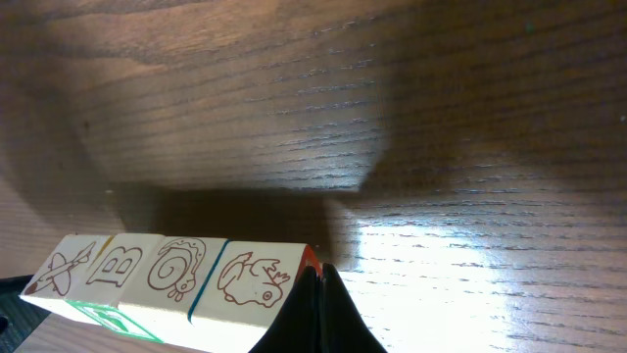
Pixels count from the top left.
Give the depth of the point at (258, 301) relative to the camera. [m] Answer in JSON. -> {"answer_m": 0.093}
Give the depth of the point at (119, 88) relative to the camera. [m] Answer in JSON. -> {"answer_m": 0.141}
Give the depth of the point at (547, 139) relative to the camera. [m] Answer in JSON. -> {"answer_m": 0.086}
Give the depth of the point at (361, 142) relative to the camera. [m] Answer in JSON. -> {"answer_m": 0.106}
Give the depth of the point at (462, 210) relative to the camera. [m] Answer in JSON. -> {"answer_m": 0.099}
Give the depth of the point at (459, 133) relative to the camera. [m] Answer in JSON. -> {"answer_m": 0.094}
